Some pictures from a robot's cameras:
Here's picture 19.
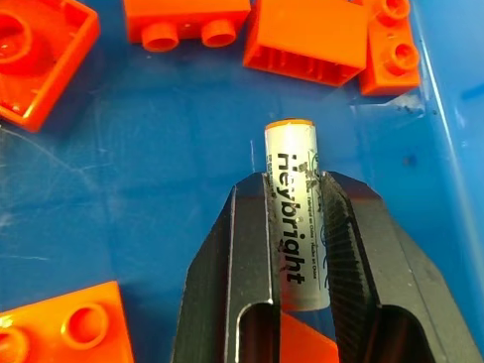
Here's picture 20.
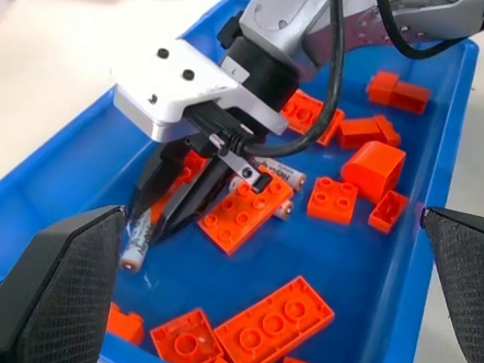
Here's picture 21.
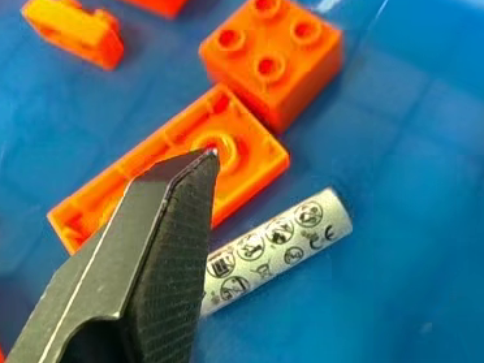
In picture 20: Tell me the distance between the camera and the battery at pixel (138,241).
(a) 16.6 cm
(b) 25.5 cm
(b) 25.5 cm
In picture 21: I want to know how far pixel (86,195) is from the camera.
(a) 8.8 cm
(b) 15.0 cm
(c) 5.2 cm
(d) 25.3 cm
(b) 15.0 cm
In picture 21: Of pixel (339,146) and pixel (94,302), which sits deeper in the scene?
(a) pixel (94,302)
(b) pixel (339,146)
(b) pixel (339,146)
